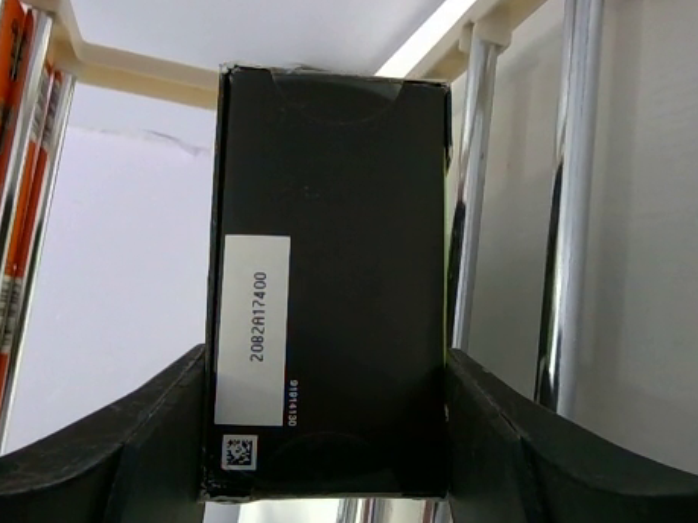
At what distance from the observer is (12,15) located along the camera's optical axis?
0.692ft

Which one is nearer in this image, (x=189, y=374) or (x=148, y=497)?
(x=148, y=497)

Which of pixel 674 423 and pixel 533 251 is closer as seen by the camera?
pixel 674 423

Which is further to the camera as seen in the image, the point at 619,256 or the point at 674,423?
the point at 619,256

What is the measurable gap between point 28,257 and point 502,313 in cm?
20.9

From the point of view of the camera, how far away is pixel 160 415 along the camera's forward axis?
3.75 inches

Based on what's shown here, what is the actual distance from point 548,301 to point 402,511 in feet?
0.539

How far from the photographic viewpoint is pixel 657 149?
6.39 inches

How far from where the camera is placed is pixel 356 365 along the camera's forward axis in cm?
12.3

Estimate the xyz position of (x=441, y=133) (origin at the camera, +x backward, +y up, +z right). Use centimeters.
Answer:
(-13.5, 2.9, 2.1)

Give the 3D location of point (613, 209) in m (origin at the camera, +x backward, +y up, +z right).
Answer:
(-0.174, 0.015, 0.076)

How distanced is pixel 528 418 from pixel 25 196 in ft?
0.801

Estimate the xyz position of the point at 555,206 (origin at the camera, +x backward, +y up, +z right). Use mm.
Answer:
(-158, 14, 54)

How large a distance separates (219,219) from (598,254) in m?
0.112

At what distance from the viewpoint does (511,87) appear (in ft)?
0.792

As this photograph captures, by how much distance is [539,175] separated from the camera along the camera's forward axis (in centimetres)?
21.2

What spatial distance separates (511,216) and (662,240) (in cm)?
7.4

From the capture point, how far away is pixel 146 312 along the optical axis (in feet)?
2.485

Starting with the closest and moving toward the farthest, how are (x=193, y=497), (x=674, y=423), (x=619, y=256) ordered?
(x=193, y=497) < (x=674, y=423) < (x=619, y=256)

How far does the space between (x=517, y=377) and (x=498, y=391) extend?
0.101 metres

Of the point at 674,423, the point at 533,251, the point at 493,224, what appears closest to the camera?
the point at 674,423

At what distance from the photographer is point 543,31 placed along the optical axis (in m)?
0.226

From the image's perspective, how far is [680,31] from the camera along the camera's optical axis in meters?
0.162
